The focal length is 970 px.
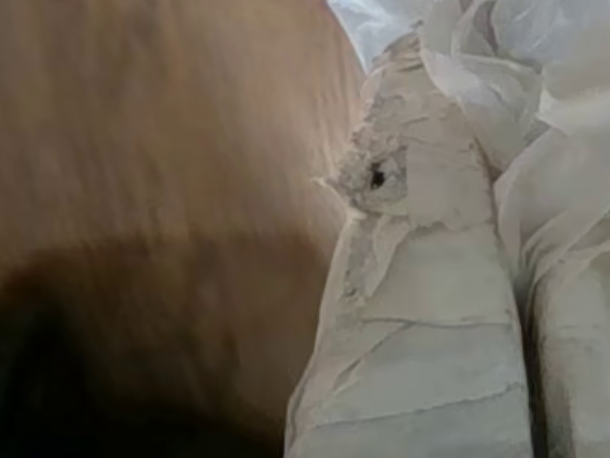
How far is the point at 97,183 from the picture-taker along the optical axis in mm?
581

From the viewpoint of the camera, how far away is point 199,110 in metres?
0.548

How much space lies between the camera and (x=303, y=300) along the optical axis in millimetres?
608

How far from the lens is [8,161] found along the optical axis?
0.579m

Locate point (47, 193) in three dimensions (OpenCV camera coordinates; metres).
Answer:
(-0.148, -0.022, 0.589)

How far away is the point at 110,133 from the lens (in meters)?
0.562

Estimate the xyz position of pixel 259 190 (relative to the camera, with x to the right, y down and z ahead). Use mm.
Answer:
(-25, -23, 572)

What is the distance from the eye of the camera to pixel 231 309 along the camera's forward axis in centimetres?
62.2

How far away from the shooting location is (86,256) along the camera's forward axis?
2.011ft

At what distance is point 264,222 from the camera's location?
1.914 feet

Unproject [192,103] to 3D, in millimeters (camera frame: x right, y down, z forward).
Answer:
(-61, -70, 547)

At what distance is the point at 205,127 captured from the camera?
0.554 m
